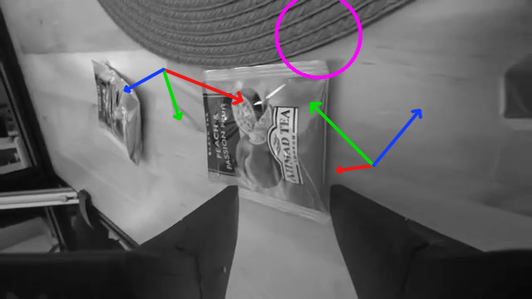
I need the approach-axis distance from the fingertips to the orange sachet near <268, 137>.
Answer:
1.2 cm
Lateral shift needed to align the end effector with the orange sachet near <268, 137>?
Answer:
0.9 cm to the left
